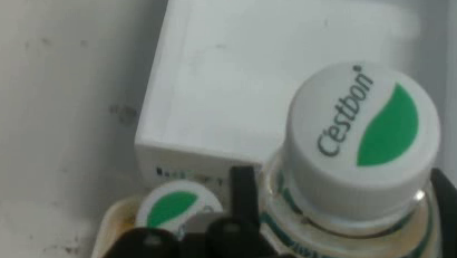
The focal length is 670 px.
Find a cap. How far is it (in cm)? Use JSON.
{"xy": [362, 136], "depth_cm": 14.4}
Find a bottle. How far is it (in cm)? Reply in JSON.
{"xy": [348, 203], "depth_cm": 14.3}
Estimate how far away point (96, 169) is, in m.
0.446
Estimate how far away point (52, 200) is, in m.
0.435
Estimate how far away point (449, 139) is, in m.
0.446
